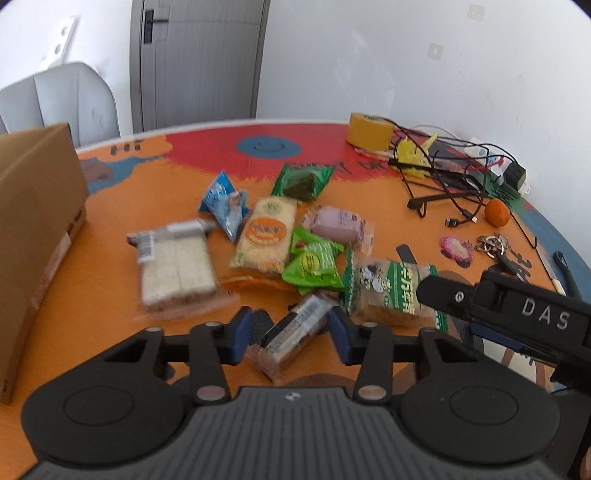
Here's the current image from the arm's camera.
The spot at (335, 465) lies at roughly 38 millimetres from the camera.
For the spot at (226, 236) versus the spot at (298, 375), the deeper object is the spot at (226, 236).
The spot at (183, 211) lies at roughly 241 millimetres from the camera.
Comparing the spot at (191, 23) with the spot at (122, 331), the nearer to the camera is the spot at (122, 331).
